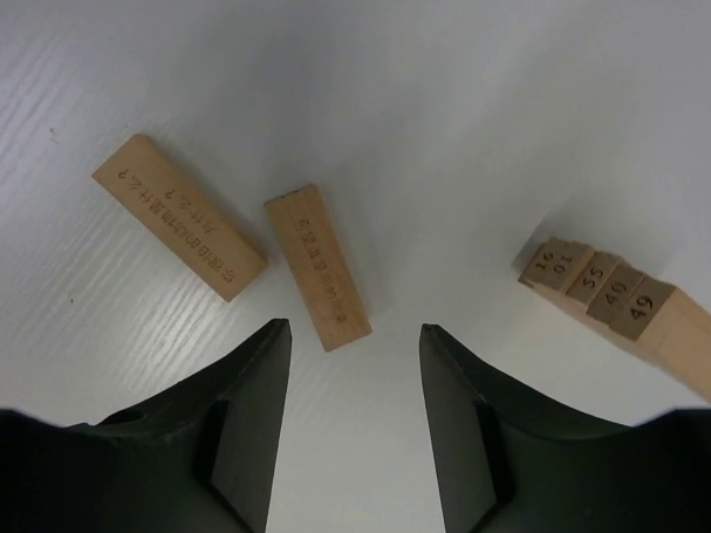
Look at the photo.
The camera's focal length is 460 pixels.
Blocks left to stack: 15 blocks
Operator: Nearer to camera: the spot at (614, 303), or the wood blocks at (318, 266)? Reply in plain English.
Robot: The spot at (614, 303) is the nearer one.
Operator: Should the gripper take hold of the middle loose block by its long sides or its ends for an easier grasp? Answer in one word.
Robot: Sides
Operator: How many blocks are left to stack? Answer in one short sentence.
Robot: There are 15 blocks left to stack.
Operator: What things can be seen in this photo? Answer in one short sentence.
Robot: Two loose wooden blocks with writing, a group of numbered wooden blocks, and two black gripper fingers are seen over a pale surface.
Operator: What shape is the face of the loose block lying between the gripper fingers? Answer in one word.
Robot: Rectangular
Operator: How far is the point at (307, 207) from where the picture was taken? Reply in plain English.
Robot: About 7.8 in.
